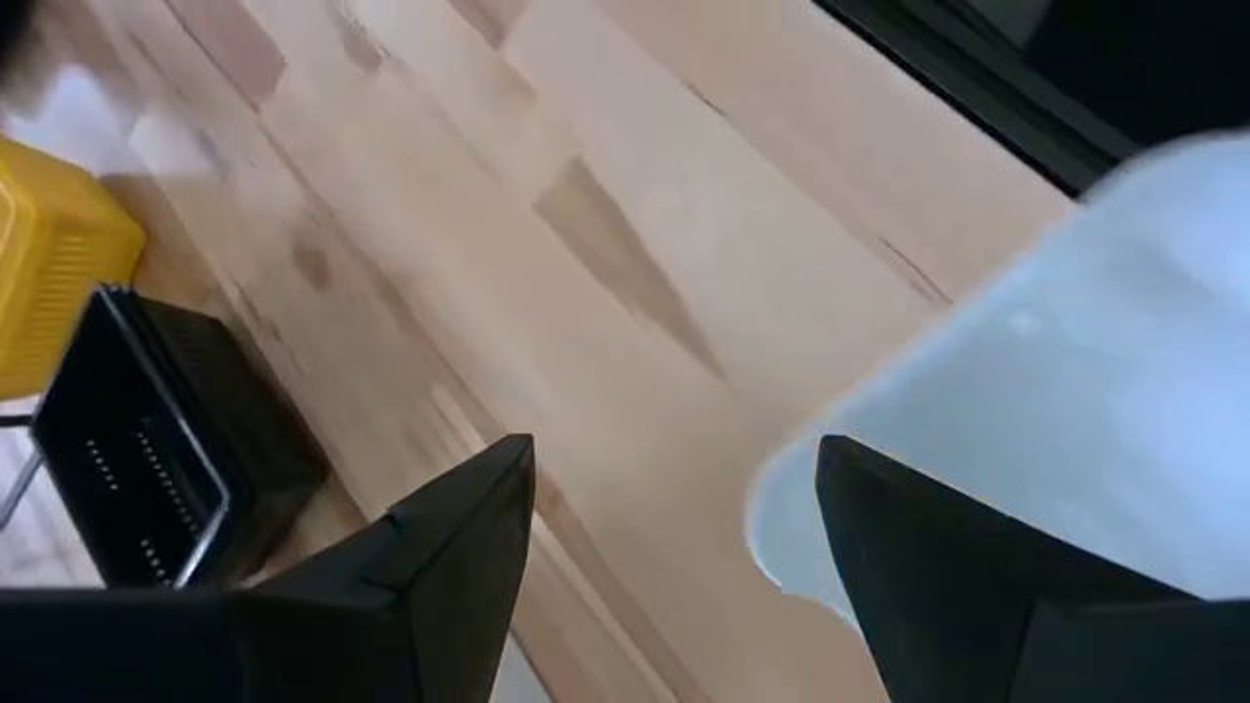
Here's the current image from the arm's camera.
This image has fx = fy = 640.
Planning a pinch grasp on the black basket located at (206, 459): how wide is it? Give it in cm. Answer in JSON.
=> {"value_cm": 16}
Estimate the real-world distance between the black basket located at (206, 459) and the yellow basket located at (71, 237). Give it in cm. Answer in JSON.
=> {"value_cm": 20}
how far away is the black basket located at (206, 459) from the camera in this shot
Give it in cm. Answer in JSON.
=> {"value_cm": 29}
